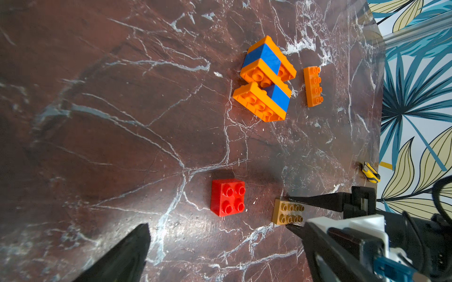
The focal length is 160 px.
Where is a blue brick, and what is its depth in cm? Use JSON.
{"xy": [262, 52], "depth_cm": 17.4}
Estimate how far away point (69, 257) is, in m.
0.110
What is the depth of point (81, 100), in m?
0.113
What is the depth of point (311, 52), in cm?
29.2
